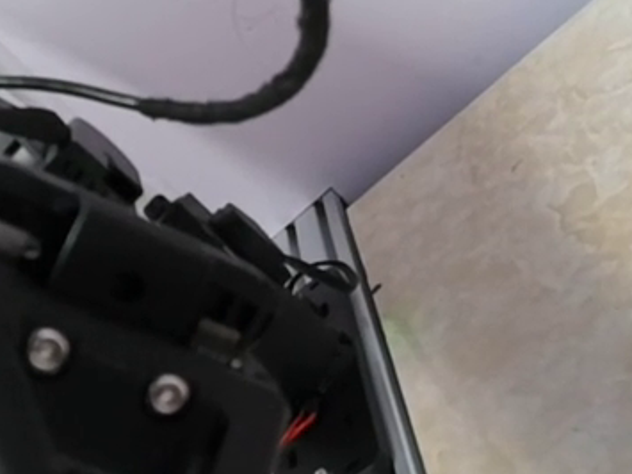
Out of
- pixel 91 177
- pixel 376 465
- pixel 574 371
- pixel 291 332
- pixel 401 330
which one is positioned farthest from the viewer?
pixel 401 330

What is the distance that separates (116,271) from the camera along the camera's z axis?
15.5 centimetres

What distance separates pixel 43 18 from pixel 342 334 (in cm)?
31.9

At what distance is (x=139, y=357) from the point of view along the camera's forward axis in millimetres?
143

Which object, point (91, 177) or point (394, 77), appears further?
point (394, 77)

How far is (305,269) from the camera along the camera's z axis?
548 mm

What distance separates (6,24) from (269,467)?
1.891ft

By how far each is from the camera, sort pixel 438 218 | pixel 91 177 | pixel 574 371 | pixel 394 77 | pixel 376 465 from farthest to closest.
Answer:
1. pixel 394 77
2. pixel 438 218
3. pixel 376 465
4. pixel 574 371
5. pixel 91 177

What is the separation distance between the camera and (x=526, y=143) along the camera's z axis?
0.561m

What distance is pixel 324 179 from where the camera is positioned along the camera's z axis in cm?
71.5

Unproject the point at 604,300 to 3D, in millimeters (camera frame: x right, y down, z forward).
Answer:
(135, 29, 420)

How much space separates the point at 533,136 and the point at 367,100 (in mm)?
157

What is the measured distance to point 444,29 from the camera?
0.652 m

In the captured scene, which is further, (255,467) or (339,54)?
(339,54)

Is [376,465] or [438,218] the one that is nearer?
[376,465]

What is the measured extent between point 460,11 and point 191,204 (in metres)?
0.313

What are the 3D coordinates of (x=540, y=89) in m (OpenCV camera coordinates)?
(0.147, -0.096, 0.591)

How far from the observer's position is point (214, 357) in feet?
0.505

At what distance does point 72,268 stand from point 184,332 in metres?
0.024

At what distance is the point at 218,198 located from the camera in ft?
2.355

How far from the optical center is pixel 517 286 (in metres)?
0.474

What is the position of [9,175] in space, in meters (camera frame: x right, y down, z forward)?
(-0.053, -0.011, 0.151)

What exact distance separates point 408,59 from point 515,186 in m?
0.167
